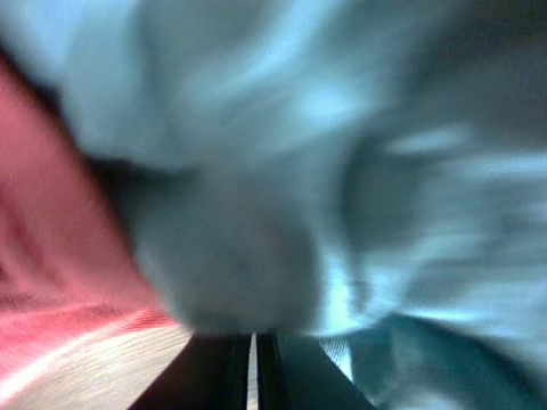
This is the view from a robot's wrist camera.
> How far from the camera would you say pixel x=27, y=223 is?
84 millimetres
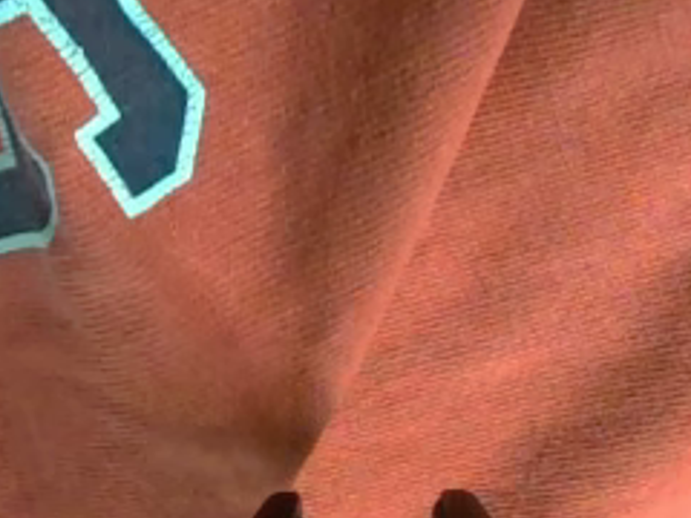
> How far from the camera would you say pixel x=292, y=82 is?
98 millimetres
